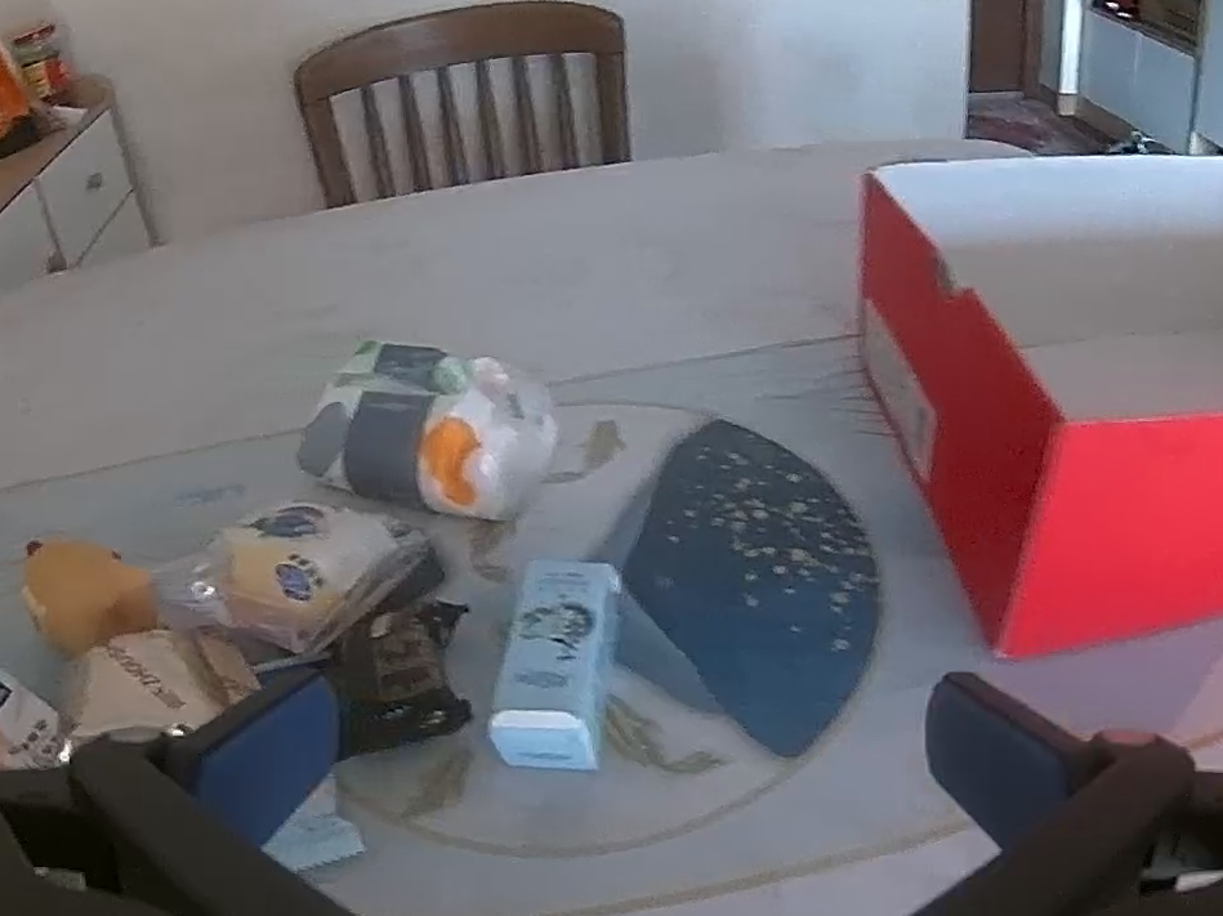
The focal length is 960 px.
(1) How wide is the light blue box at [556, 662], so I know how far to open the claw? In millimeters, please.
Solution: 36
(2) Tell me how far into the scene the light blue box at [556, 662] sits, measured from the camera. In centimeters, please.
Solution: 30.7
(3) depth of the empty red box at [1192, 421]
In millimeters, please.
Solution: 261
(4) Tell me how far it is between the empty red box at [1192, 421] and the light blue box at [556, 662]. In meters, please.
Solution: 0.218
